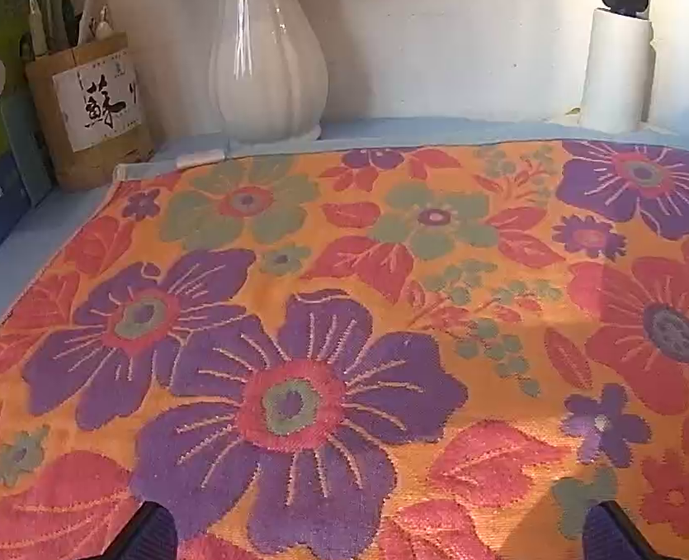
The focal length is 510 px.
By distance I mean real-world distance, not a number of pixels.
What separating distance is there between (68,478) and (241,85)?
291 mm

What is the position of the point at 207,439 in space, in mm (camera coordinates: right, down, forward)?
(-48, 53, 165)

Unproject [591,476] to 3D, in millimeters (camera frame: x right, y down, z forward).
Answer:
(78, 60, 139)

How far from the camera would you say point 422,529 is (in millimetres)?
131

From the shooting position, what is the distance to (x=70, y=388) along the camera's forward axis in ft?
0.63

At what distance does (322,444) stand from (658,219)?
0.765 feet

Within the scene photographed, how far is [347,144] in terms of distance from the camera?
0.36 meters

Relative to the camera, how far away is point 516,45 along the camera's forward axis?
1.302 ft

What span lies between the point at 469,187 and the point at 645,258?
0.11 meters

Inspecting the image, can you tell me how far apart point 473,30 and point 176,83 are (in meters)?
0.27

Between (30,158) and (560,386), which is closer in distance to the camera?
(560,386)

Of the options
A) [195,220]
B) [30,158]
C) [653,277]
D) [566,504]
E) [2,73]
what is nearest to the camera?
[566,504]

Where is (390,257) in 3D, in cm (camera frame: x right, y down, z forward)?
(2.2, -1.1, 24.4)

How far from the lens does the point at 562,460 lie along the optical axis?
0.14m

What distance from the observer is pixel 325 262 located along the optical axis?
9.66 inches

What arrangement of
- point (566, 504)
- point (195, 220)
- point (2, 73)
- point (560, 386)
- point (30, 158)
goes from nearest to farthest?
point (566, 504)
point (560, 386)
point (195, 220)
point (2, 73)
point (30, 158)

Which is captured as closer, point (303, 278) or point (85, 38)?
point (303, 278)

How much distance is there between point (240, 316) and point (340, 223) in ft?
0.28

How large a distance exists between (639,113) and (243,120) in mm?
307

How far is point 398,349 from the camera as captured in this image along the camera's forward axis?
0.632 feet

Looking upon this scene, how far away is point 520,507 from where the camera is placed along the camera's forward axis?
13.4cm

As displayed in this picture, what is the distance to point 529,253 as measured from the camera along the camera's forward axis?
240mm

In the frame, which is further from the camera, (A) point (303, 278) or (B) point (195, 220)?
(B) point (195, 220)
